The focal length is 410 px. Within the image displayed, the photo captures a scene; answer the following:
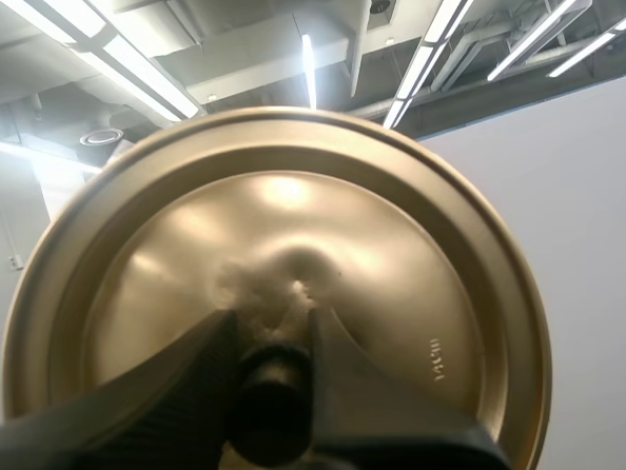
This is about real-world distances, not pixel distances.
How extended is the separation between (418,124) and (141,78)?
266.6cm

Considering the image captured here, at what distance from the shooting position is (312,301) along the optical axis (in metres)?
0.143

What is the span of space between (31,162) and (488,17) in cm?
311.4

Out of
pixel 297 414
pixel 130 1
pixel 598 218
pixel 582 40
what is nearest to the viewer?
pixel 297 414

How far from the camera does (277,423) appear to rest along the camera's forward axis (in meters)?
0.115

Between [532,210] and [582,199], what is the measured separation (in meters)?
0.055

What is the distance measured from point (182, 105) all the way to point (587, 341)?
1.750 m

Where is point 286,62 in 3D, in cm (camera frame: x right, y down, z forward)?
(-16.6, -107.5, 255.2)

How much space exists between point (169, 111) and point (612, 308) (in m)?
1.798

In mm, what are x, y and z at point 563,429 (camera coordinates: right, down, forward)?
(268, 209, 427)

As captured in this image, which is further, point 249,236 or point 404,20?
point 404,20

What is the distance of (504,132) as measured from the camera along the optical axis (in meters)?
0.481

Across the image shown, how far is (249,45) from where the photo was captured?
2343 mm

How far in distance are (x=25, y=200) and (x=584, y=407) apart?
9.707ft

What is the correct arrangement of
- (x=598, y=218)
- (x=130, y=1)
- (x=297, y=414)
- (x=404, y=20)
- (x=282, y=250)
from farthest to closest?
(x=404, y=20) > (x=130, y=1) > (x=598, y=218) > (x=282, y=250) > (x=297, y=414)

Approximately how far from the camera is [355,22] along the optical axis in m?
2.339

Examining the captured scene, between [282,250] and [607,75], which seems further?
[607,75]

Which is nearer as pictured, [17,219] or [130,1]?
[130,1]

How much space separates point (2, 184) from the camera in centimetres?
248.4

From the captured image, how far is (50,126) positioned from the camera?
2.564 m

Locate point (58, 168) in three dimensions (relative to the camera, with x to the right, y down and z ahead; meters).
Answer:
(-1.660, -0.438, 2.695)

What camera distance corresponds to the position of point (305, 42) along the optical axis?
2.398 metres

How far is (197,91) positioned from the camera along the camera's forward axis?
2.664m
